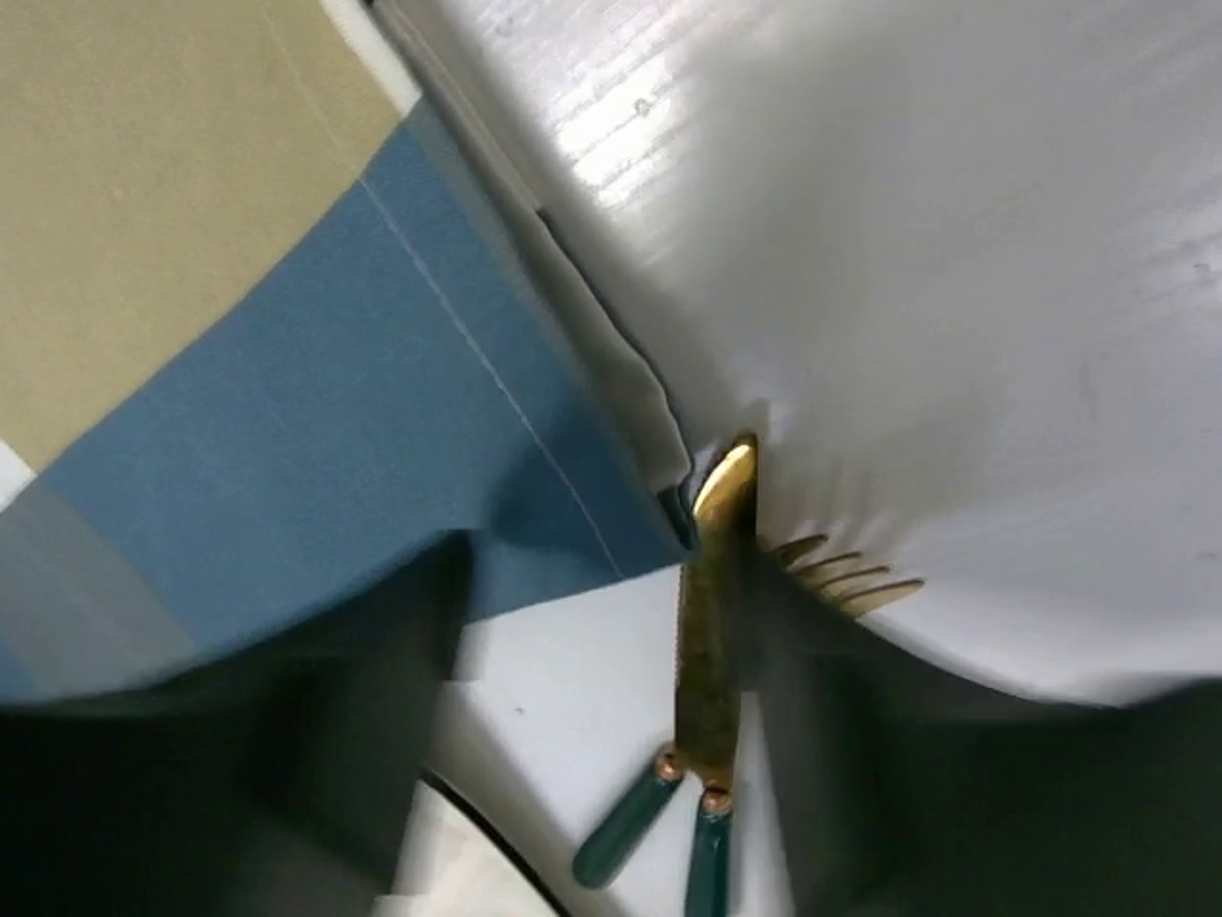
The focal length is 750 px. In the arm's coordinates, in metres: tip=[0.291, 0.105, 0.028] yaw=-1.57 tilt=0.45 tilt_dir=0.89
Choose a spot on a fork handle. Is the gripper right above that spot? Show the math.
Fork handle: pixel (613, 841)
Going straight down, the gripper lands at: (598, 549)
Error right in the picture ≈ -0.003 m
Error up in the picture ≈ -0.129 m
Picture right, in the arm's axes = (cos(yaw), sin(yaw)) = (cos(-1.57), sin(-1.57)) = (0.001, -1.000)
Picture up, in the arm's axes = (-sin(yaw), cos(yaw)) = (1.000, 0.001)
Move = error right × picture right + error up × picture up = -0.003 × (0.001, -1.000) + (-0.129) × (1.000, 0.001) = (-0.129, 0.003) m
Goal = tip + move = (0.291, 0.105) + (-0.129, 0.003) = (0.162, 0.108) m
Length of the move = √((-0.129)² + 0.003²) = 0.129 m
Lined up (within 0.02 m)? 0.129 ≥ 0.02, so no
